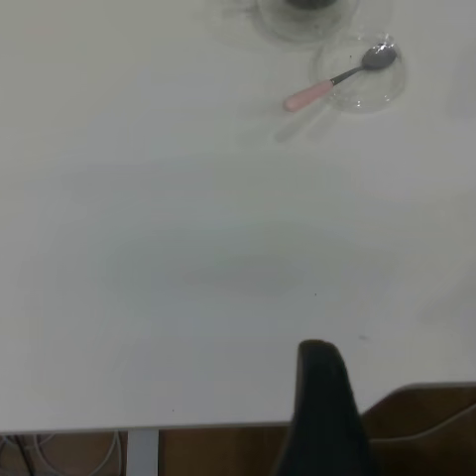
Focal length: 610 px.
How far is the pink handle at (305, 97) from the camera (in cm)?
58.7
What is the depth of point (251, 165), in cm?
54.0
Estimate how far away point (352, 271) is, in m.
0.494
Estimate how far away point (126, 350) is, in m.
0.471
